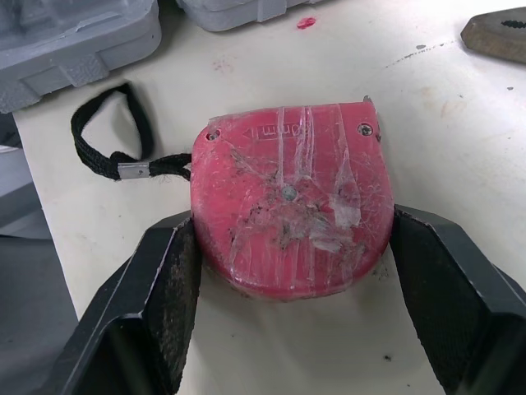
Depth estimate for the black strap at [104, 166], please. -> Roughly 10.6 centimetres
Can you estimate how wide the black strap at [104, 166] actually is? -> Roughly 2.8 centimetres
